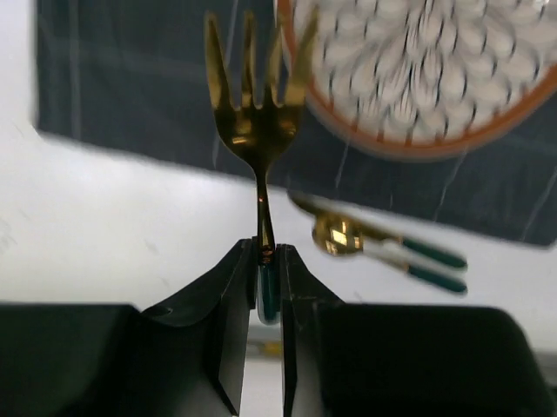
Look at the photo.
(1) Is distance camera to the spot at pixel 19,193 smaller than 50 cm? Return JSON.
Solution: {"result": true}
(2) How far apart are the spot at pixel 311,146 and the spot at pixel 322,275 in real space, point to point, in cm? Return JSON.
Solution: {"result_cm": 13.6}
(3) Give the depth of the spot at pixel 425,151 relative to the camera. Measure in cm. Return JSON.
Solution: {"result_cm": 24.1}
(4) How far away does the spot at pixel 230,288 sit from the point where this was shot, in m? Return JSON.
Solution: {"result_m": 0.092}
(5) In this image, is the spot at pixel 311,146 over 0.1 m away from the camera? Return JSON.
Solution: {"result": true}
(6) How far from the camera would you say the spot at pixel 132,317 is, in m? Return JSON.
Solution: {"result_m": 0.039}
